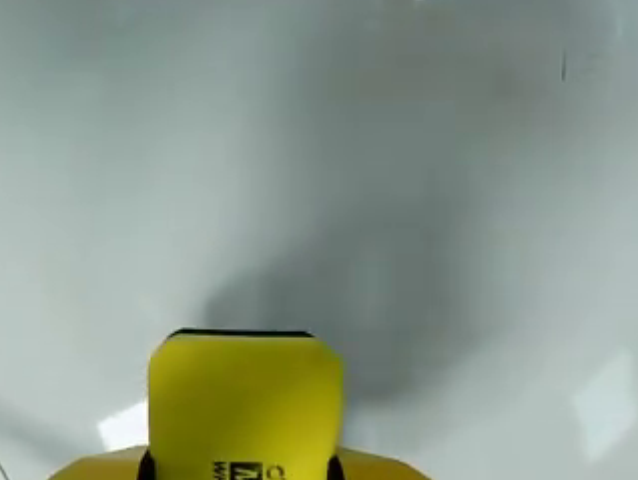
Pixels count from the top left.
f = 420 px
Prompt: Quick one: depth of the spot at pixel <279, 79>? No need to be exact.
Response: 16 cm

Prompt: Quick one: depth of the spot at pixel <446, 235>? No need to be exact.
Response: 16 cm

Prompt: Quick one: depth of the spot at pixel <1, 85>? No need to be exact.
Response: 15 cm

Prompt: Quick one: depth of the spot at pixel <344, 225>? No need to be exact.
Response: 16 cm

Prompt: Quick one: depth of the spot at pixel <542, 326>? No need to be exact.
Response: 16 cm

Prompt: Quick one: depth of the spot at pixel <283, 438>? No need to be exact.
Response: 9 cm

